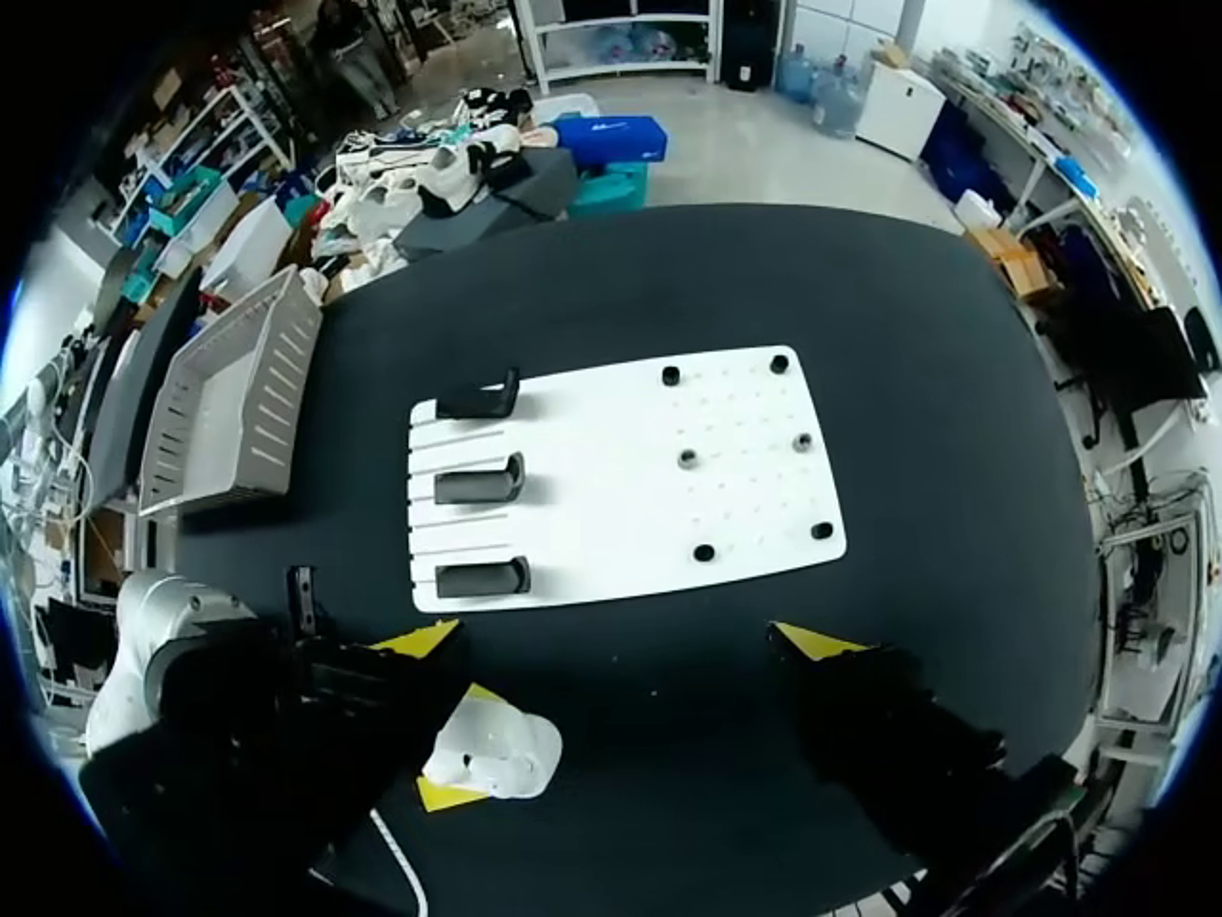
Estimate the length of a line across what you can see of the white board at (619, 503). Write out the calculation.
Real size ≈ 15.7 cm
Edge pixels: (597, 367), (634, 594)
Size in the image = √((634 − 597)² + (594 − 367)²) = 230 px
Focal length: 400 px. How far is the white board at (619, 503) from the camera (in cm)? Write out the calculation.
Depth = focal length × real size / size in the image = 400 × 15.7 / 230 = 27.3 cm
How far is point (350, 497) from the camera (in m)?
0.28
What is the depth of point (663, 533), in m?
0.25
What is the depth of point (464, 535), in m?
0.26
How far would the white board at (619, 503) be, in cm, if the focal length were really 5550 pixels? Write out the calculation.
Depth = focal length × real size / size in the image = 5550 × 15.7 / 230 = 378.8 cm
